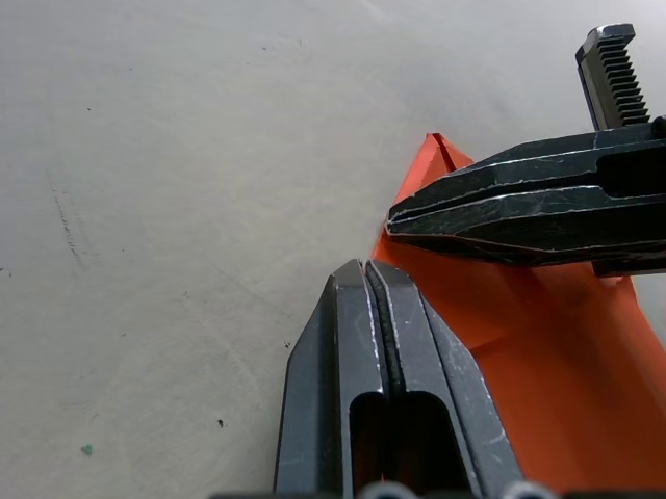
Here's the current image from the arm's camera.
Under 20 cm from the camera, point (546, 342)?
Yes.
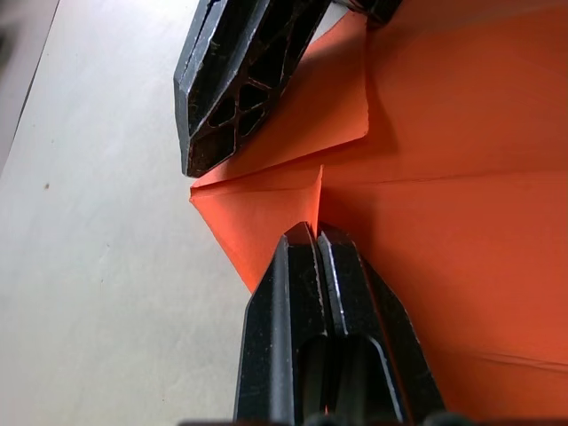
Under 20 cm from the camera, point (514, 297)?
Yes.
